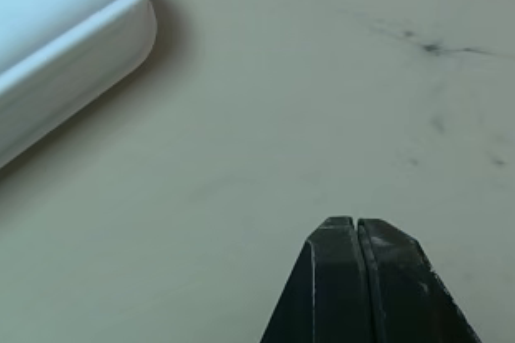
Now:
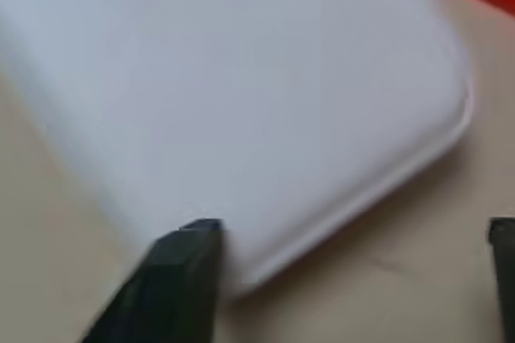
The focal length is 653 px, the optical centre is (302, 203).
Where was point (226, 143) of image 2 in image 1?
out of view
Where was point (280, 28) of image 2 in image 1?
out of view
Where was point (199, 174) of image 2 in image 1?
out of view
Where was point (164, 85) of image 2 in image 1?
out of view
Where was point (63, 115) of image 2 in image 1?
out of view
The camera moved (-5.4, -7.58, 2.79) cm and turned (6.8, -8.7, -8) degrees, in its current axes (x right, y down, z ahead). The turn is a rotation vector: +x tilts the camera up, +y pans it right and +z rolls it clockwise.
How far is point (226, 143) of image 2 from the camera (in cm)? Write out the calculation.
Same point in image 1: out of view, so can't triangulate
Depth by eye ≈ 12.7 cm
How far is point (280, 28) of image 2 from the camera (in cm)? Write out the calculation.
Same point in image 1: out of view, so can't triangulate
Depth by eye ≈ 13.0 cm
